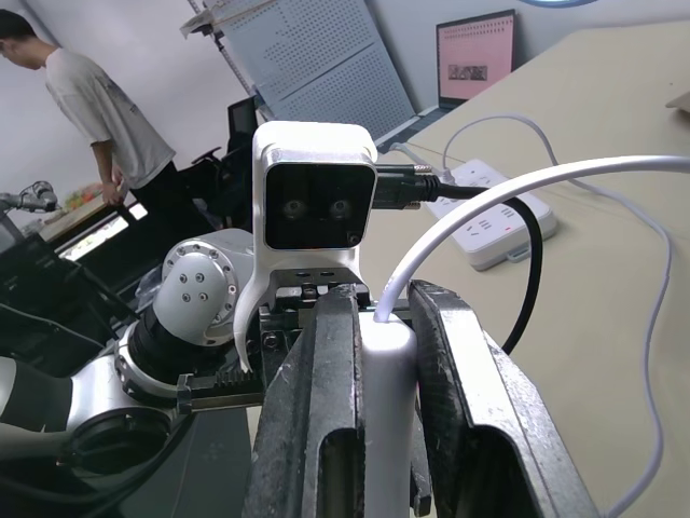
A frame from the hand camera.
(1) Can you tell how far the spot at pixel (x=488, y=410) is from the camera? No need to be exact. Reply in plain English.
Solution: The spot at pixel (x=488, y=410) appears at a camera distance of 6 cm.
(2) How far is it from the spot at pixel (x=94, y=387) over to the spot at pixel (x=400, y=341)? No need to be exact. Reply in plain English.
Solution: Measured in 3D, the distance from the spot at pixel (x=94, y=387) to the spot at pixel (x=400, y=341) is 26 cm.
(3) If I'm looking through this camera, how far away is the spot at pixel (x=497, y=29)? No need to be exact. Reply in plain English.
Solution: From where the picture was taken, the spot at pixel (x=497, y=29) is about 106 cm away.
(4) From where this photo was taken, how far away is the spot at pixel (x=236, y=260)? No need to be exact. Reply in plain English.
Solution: The distance from the camera to the spot at pixel (x=236, y=260) is 25 cm.
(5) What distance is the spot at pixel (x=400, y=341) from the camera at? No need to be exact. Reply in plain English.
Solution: The spot at pixel (x=400, y=341) sits 8 cm from the camera.
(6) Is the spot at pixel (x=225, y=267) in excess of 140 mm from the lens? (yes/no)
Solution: yes
